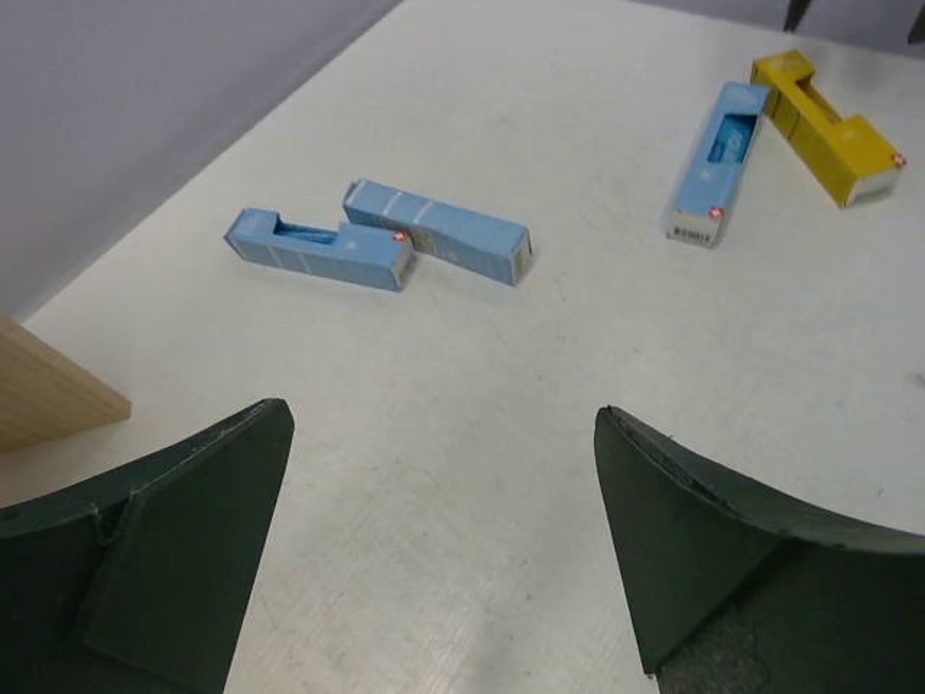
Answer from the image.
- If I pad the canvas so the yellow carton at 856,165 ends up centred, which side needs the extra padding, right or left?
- Right
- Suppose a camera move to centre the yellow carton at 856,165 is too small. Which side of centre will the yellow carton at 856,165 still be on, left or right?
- Right
